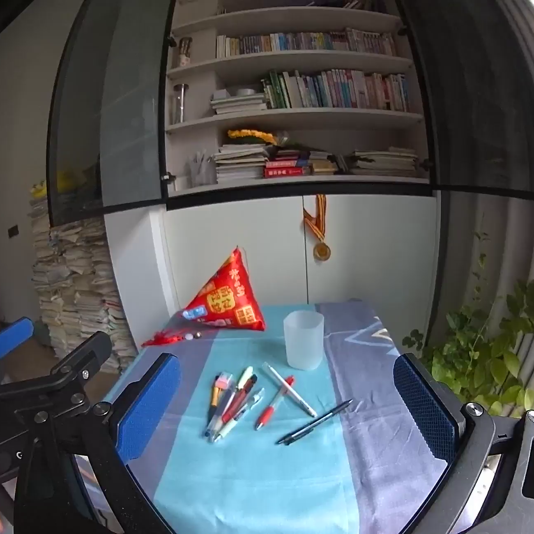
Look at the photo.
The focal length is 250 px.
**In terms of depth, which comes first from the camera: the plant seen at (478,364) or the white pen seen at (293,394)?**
The white pen is nearer.

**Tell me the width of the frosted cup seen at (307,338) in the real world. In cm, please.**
Looks like 6.9cm.

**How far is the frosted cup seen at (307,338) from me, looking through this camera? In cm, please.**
The frosted cup seen at (307,338) sits about 43.7cm away.

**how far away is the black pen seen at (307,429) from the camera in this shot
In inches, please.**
Roughly 12.6in.

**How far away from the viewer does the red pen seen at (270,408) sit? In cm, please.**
Maybe 36.4cm.

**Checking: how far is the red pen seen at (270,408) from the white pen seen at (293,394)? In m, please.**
I get 0.051m.

